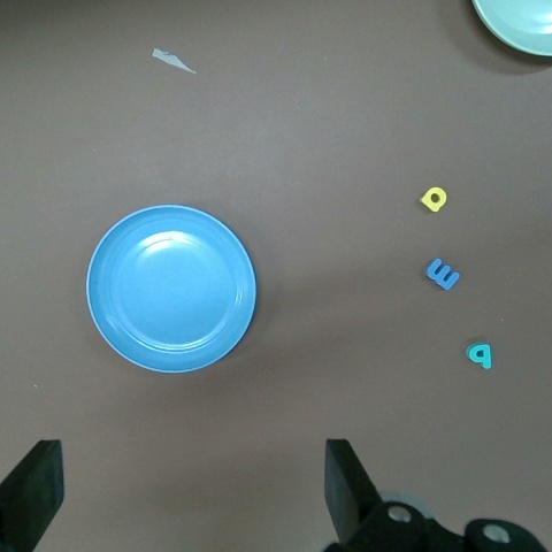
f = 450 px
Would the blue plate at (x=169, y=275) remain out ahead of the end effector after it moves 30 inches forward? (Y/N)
N

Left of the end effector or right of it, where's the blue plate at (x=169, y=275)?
left

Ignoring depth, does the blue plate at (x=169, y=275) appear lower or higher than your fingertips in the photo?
higher

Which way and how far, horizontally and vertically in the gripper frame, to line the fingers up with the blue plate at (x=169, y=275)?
2.1 inches to the left, then 1.4 inches up

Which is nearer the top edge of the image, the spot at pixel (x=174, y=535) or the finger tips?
the finger tips

